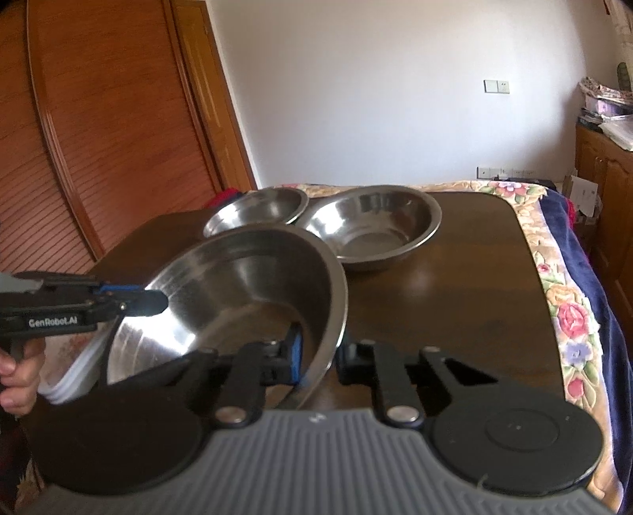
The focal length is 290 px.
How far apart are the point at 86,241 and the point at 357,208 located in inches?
38.18

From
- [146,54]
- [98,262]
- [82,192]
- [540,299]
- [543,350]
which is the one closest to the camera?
[543,350]

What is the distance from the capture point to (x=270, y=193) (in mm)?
334

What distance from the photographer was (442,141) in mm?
1653

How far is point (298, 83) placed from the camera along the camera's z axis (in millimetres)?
1777

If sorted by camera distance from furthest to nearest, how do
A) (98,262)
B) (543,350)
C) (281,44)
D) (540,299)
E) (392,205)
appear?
(281,44) → (98,262) → (392,205) → (540,299) → (543,350)

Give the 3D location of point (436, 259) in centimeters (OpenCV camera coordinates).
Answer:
(9.6, -0.1, 22.9)

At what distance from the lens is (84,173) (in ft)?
2.276

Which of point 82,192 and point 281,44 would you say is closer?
point 82,192

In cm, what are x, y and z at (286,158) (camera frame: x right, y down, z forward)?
(-27.3, -79.8, 218.8)

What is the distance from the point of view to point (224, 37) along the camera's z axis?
168.6cm

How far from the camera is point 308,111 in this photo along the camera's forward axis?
1885 mm

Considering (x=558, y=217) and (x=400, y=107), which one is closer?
(x=558, y=217)

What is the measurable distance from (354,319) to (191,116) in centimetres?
128.7

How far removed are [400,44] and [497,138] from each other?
841 millimetres

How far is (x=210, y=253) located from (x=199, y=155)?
1210mm

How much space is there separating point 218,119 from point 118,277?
1920mm

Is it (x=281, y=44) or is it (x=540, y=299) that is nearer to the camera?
(x=540, y=299)

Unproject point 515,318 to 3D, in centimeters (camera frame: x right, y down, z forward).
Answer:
(13.0, 3.9, 16.0)

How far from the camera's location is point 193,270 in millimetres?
186

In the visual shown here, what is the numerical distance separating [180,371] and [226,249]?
0.123 meters

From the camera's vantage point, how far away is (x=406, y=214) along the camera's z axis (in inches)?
9.94

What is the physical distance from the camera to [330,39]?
4.906 feet
